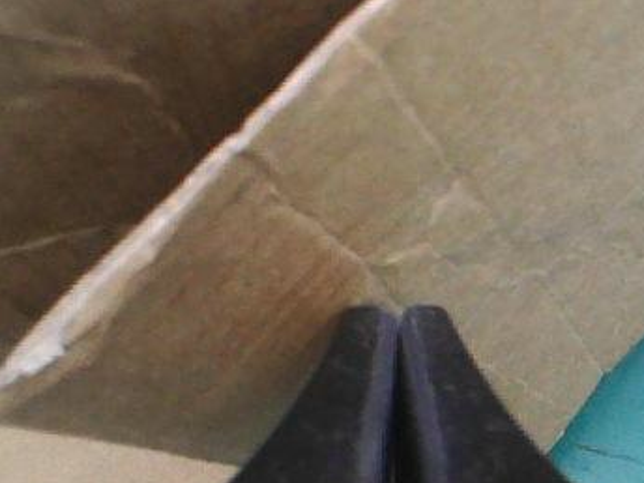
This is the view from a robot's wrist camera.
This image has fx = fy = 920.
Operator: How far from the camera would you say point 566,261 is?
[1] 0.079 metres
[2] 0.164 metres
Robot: 2
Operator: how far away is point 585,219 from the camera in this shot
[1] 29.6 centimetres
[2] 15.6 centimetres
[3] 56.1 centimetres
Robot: 2
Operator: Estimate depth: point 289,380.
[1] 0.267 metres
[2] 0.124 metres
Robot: 2
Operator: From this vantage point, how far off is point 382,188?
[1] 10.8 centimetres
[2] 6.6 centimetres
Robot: 1
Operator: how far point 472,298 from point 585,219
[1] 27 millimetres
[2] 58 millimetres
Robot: 1
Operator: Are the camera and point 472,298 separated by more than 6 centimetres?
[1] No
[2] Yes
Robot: 2
